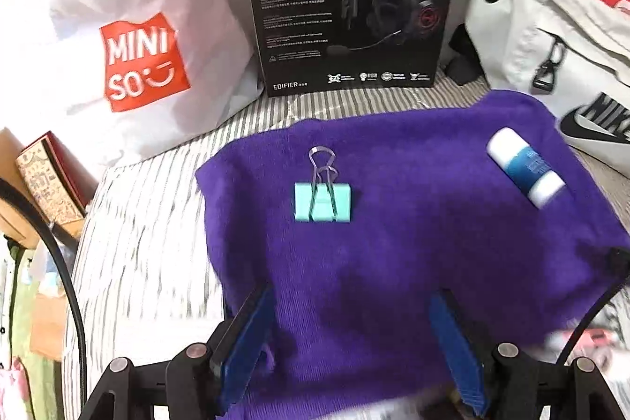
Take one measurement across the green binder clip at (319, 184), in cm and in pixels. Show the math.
Physical size ~ 3.9 cm
Endpoints: (295, 184), (347, 184)
Size in the image = 347 - 295 = 52 px
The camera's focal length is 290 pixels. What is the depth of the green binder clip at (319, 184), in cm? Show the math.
Distance = focal length * physical size / size in the image = 290 * 3.9 / 52 = 21.8 cm
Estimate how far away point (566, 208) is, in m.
0.227
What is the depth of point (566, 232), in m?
0.213
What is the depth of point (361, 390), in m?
0.155
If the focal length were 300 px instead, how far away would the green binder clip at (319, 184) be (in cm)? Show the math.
Distance = focal length * physical size / size in the image = 300 * 3.9 / 52 = 22.5 cm
